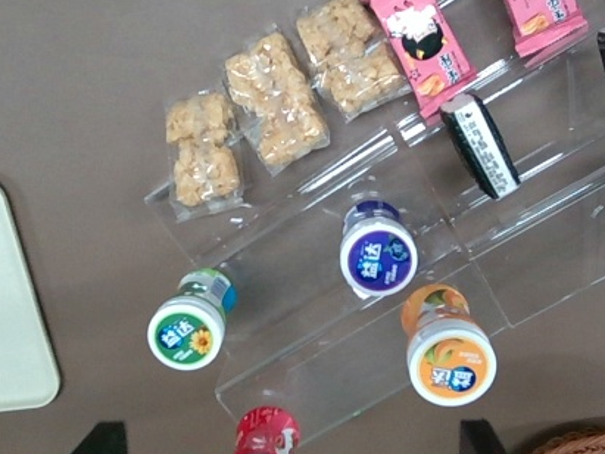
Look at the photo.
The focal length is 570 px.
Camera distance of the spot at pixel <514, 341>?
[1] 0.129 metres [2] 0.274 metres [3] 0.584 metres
[3] 0.584 metres
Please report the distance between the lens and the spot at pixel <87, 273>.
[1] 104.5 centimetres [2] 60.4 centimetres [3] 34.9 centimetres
[2] 60.4 centimetres
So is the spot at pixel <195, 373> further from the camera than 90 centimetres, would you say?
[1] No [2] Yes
[1] No
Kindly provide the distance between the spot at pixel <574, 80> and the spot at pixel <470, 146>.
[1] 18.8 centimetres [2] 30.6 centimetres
[1] 18.8 centimetres
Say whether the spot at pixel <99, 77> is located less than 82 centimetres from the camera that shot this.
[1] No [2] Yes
[2] Yes
